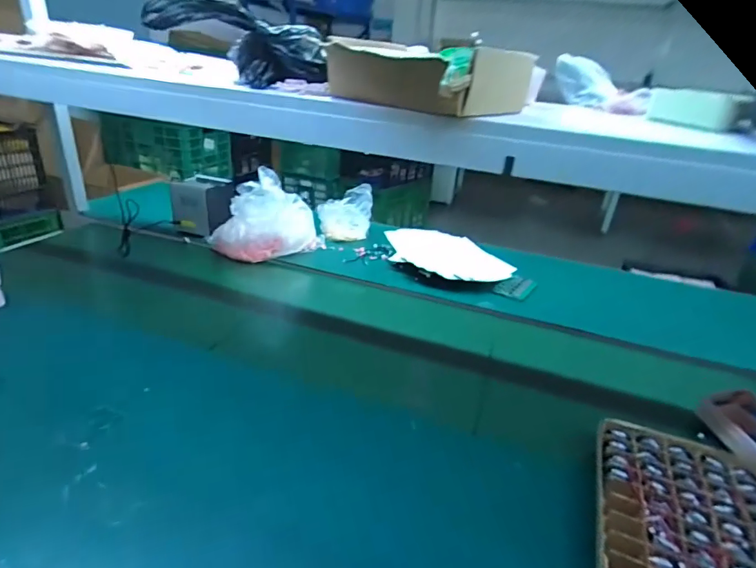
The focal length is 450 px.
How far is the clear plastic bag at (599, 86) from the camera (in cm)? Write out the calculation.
Edges: (554, 75), (651, 96)
Real size ≈ 16.4 cm
Size in pixels = √((651 - 554)² + (96 - 75)²) = 99 px
Distance from the camera = focal length × real size / size in pixels = 450 × 16.4 / 99 = 74.5 cm
